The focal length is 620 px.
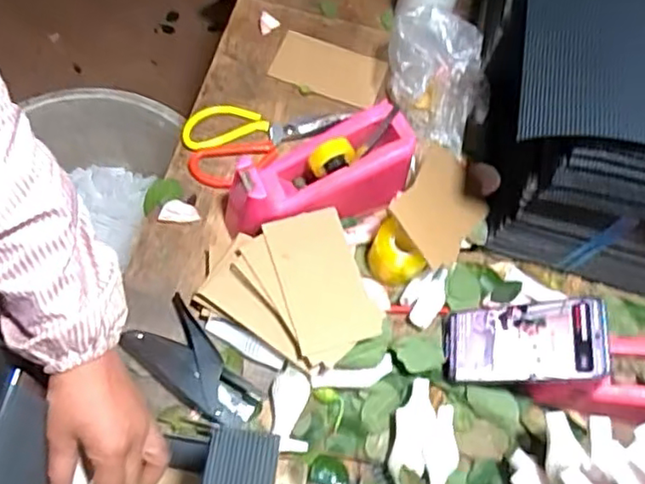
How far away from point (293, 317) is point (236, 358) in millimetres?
84

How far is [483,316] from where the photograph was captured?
25.19 inches

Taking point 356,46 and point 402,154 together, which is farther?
point 356,46

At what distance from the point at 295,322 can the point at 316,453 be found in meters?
0.12

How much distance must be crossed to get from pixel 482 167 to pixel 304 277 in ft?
0.83

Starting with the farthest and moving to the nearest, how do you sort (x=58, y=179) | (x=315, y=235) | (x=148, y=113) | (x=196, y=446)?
(x=148, y=113) > (x=315, y=235) > (x=196, y=446) > (x=58, y=179)

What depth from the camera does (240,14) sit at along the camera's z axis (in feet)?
2.72

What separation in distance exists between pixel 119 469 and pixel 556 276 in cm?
49.0

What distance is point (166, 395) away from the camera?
2.002 feet

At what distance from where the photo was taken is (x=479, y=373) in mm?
623

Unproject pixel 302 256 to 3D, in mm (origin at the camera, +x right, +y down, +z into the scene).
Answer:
(-20, 14, 624)

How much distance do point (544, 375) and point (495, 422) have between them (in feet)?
0.26

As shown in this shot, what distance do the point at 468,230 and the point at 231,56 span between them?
36.9 centimetres

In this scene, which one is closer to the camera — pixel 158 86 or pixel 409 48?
pixel 409 48

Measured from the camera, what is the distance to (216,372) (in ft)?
1.99

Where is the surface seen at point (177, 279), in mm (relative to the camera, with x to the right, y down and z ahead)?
(-155, 40, 658)

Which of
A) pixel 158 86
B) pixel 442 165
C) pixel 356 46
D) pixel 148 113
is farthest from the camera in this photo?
pixel 158 86

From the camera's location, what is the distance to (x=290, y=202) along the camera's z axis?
2.065 feet

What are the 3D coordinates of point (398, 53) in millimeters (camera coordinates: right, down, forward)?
(86, -215, 708)

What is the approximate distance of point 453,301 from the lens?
0.67 meters

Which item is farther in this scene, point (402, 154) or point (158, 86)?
point (158, 86)

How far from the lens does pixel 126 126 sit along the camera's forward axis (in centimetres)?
131.5

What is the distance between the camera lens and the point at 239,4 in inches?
32.93
